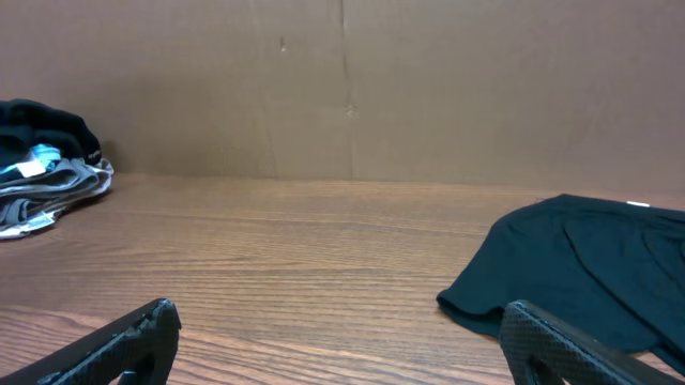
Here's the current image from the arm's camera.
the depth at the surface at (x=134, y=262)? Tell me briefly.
About 444 mm.
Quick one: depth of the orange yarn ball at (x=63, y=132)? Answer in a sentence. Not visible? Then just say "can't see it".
can't see it
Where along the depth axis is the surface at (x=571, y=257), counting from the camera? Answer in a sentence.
The surface at (x=571, y=257) sits about 399 mm away.
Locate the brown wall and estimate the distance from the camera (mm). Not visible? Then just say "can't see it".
(x=343, y=86), 573 mm
